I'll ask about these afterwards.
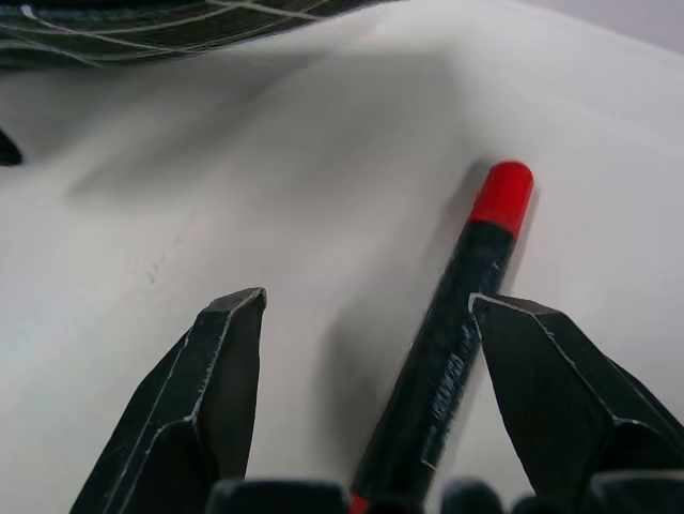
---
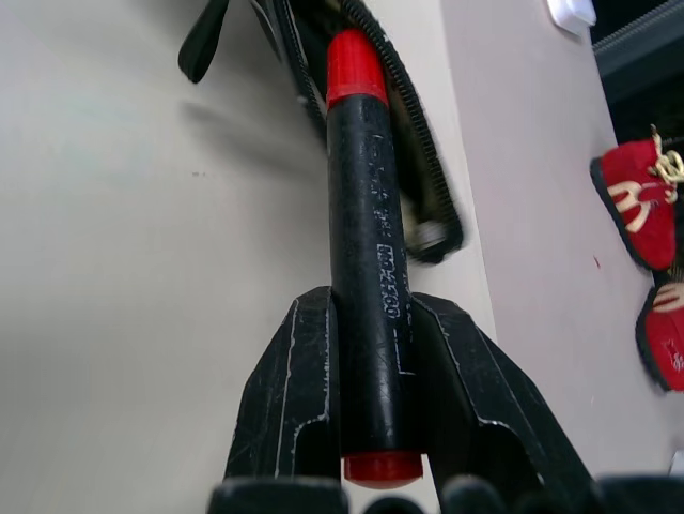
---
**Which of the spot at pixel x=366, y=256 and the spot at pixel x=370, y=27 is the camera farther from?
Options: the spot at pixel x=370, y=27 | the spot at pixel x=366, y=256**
the spot at pixel x=370, y=27

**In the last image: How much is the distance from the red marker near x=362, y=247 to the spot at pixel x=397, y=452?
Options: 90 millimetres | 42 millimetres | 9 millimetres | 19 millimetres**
42 millimetres

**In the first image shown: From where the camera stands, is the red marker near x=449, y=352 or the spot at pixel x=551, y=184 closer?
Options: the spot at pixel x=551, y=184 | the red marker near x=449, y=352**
the red marker near x=449, y=352

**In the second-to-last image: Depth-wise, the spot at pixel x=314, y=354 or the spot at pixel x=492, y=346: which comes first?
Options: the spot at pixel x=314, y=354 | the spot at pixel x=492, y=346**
the spot at pixel x=492, y=346

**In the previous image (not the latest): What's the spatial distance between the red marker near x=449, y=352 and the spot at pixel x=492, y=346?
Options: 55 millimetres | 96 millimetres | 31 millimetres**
31 millimetres

